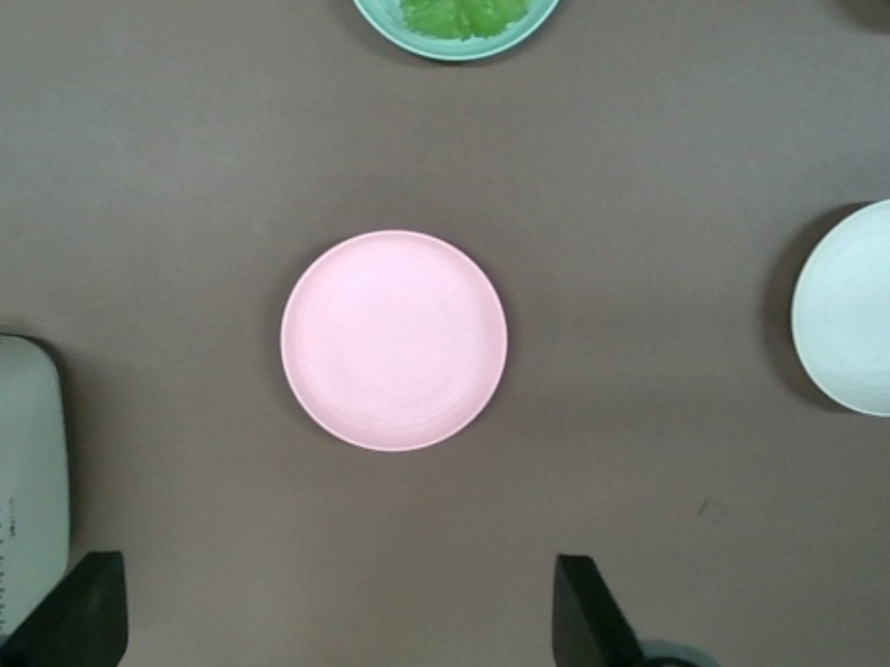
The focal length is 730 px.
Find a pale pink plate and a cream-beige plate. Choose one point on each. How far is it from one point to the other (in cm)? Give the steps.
Pale pink plate: pixel (395, 339), depth ~ 65.8 cm
Cream-beige plate: pixel (889, 303), depth ~ 65.1 cm
Difference in the image plane ~ 44.7 cm
Depth difference = 65.8 - 65.1 = 0.7 cm
Straight-line distance = sqrt(difference in the image plane**2 + depth difference**2) = sqrt(44.7**2 + 0.7**2) = 44.7 cm
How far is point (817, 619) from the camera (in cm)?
71.0
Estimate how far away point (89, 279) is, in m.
0.651
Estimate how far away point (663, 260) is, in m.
0.655
